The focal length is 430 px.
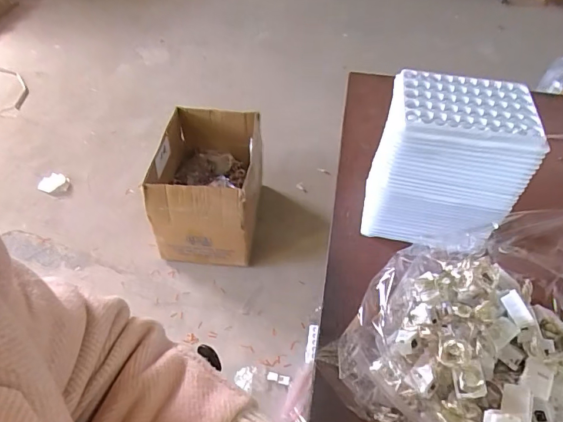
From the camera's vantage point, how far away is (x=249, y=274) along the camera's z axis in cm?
129.9

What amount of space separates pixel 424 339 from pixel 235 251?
36.92 inches

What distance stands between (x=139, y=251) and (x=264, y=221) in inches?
16.74

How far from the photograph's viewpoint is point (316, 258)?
1.353m

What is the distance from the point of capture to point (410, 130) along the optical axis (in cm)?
38.5

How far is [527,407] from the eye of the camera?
0.978 feet

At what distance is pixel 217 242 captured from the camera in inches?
48.13

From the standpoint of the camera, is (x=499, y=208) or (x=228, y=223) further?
(x=228, y=223)

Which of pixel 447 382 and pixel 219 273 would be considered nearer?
pixel 447 382

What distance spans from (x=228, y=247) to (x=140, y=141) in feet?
2.204

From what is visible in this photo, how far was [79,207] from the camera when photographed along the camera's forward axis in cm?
148.5

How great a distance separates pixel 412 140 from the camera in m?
0.395

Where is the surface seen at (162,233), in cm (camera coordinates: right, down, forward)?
(-34.1, 6.3, 124.3)

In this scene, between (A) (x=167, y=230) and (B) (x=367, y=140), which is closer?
(B) (x=367, y=140)

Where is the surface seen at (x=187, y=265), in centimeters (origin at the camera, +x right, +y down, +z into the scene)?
(-28.4, 16.5, 131.5)

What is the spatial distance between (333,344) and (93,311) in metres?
0.209

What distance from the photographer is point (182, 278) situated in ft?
4.226

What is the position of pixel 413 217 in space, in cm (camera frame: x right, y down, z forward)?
(14.0, 0.7, 46.2)

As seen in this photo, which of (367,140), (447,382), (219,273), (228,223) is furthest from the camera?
(219,273)

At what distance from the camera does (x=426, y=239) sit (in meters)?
0.480

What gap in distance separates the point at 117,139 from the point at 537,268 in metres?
1.597

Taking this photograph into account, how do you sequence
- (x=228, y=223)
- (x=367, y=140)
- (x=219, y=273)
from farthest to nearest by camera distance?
(x=219, y=273), (x=228, y=223), (x=367, y=140)

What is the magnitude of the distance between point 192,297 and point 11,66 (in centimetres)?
156.9
